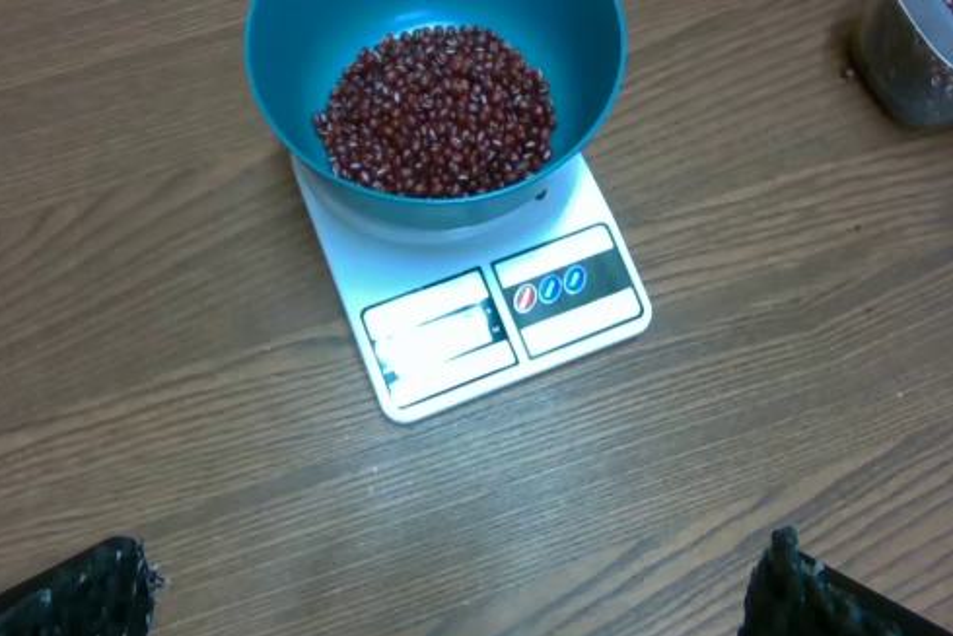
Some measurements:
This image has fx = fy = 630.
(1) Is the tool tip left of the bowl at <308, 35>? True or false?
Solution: False
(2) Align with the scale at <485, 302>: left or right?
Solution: From what I can see, right.
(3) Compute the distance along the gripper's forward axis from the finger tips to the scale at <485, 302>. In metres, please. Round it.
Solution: About 0.24m.
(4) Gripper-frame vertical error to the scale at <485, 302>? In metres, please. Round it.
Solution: The gripper should go 0.05m down.
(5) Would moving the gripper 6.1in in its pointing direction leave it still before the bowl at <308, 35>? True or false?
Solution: True
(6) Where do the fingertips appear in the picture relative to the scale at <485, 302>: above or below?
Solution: In the picture, the fingertips are below the scale at <485, 302>.
